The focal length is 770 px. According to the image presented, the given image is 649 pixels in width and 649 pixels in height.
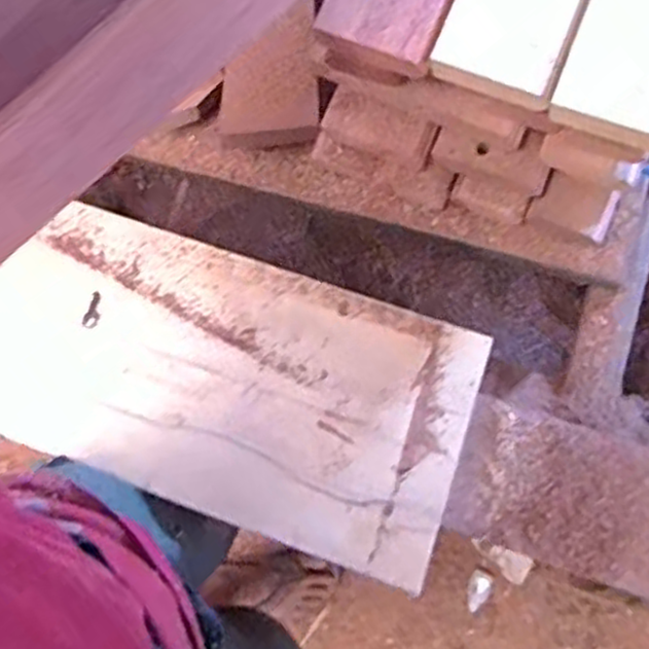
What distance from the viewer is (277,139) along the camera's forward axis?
0.843m

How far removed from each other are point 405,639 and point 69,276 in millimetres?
1048

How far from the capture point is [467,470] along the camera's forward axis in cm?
76.3

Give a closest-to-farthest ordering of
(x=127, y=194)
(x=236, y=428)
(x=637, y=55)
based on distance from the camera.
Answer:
(x=637, y=55) < (x=236, y=428) < (x=127, y=194)

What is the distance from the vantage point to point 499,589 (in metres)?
1.481

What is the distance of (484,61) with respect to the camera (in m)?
0.628

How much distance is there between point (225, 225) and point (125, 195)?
16.3cm

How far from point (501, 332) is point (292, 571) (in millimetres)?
620

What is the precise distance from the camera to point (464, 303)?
122.1 centimetres

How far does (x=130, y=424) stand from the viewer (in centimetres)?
72.1

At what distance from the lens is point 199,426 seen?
2.353ft

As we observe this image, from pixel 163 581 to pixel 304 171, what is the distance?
17.39 inches

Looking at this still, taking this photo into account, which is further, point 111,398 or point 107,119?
point 111,398

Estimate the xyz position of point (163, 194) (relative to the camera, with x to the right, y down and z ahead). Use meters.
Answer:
(-0.244, -0.199, 1.155)

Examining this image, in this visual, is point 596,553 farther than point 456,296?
No

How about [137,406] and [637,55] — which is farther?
[137,406]

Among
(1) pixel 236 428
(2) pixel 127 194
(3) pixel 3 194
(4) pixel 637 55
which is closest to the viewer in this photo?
(3) pixel 3 194

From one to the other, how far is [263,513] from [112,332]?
216 millimetres

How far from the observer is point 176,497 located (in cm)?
70.8

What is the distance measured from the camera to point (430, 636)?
1508 millimetres

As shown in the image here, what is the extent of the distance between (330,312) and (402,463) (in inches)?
5.82

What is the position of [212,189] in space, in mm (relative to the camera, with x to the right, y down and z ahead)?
(-171, -209, 1163)

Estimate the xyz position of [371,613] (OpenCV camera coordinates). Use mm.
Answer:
(90, 515, 1519)
